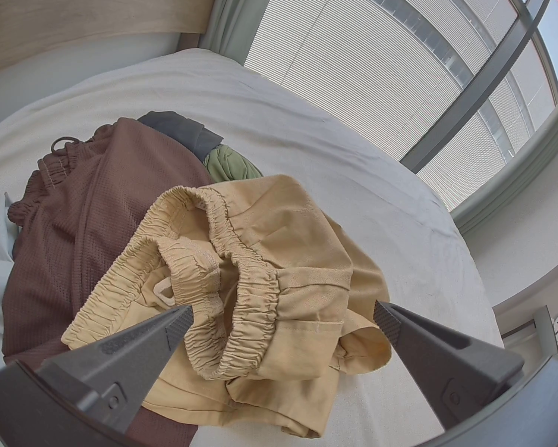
<question>What's the depth of the surface at (119, 233) in this frame? Report lengths in millimetres. Roughly is fine. Leave out the unit.</question>
<answer>133</answer>
<question>depth from camera for the surface at (246, 364)
Report lengths in millimetres. Roughly is fine. Leave out the unit.</question>
<answer>116</answer>
<question>What's the camera depth reading for the surface at (321, 345)? Report lengths in millimetres. Roughly is fine. Leave out the unit.</question>
<answer>130</answer>
<question>From this vantage point, how far off is the surface at (343, 38)? Report lengths in millimetres. Roughly is fine. Leave out the unit.</question>
<answer>752</answer>
<question>What's the camera's distance to the surface at (293, 84)? Report lengths in millimetres. Roughly is fine. Leave out the unit.</question>
<answer>981</answer>
